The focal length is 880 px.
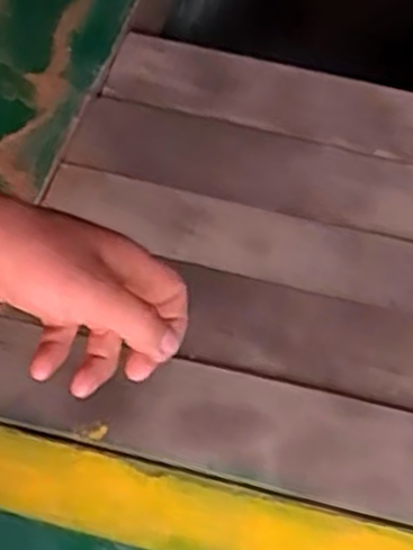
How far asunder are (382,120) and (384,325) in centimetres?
43.3

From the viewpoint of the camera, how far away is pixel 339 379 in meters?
1.466

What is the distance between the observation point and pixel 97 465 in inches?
53.39

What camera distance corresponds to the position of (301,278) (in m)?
1.568

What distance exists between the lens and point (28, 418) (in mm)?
1386

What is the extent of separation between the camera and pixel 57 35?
1770 millimetres

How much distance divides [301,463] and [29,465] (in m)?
0.421

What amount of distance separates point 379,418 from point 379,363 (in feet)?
0.364

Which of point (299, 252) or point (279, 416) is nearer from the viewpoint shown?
point (279, 416)

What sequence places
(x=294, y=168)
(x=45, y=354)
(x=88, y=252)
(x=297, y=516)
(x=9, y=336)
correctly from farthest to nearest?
(x=294, y=168), (x=9, y=336), (x=297, y=516), (x=45, y=354), (x=88, y=252)

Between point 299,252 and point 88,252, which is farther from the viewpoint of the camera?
point 299,252

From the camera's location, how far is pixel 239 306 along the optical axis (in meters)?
1.518

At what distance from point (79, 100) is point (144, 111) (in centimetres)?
13.2

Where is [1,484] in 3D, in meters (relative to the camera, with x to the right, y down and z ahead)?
(-0.311, 0.318, 1.328)

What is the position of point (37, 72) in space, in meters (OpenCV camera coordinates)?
(-0.336, -0.404, 1.757)

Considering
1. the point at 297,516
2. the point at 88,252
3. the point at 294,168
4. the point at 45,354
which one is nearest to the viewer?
the point at 88,252

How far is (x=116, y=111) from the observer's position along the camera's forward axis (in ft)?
5.850

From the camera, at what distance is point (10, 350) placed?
144.7 centimetres

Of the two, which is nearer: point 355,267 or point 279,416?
point 279,416

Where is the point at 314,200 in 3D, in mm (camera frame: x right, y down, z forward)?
(205, -141, 1666)

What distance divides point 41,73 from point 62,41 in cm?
8.0

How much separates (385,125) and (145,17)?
57.4 cm

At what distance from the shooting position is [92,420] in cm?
138.1
